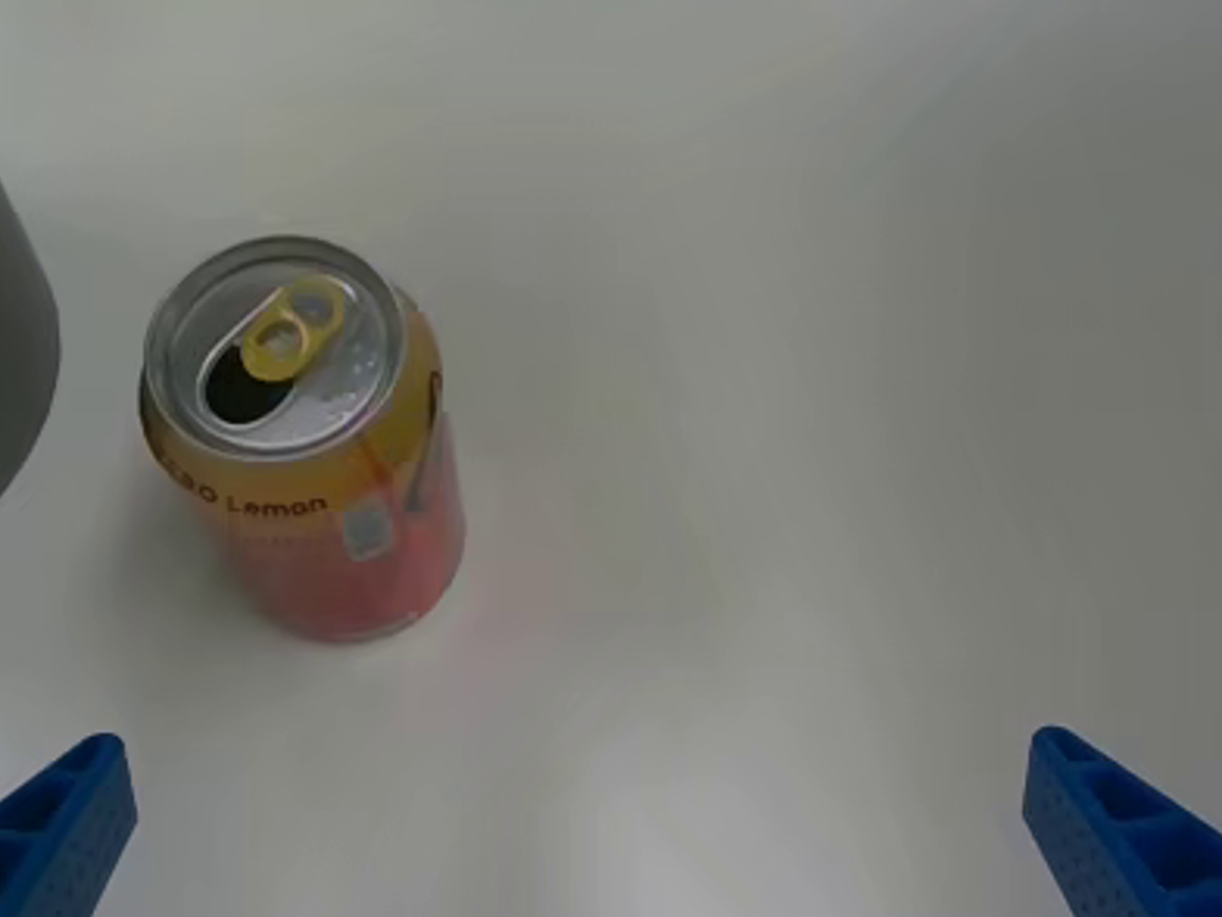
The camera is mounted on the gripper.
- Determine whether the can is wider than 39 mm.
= yep
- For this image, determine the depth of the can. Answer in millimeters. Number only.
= 247
